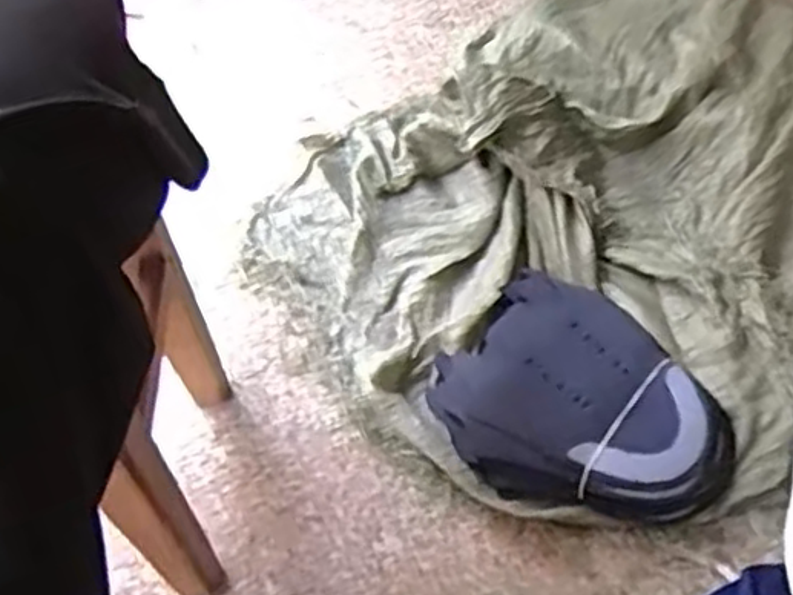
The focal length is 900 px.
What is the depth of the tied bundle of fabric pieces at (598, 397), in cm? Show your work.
Edge pixels: (495, 303), (706, 510)
Physical size ≈ 28.5 cm
Apparent size = sqrt((706 - 495)^2 + (510 - 303)^2) = 296 px
Depth = focal length * physical size / apparent size = 900 * 28.5 / 296 = 86.7 cm
